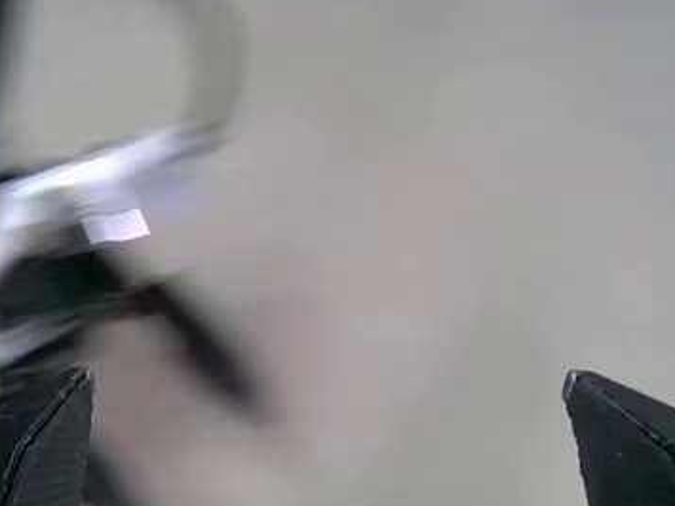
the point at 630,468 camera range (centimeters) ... 9
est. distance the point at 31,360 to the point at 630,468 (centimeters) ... 25
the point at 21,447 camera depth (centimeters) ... 8
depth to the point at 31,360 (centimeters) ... 28
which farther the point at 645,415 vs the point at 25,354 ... point at 25,354
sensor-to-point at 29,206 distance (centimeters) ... 26
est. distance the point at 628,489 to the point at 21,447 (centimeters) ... 7
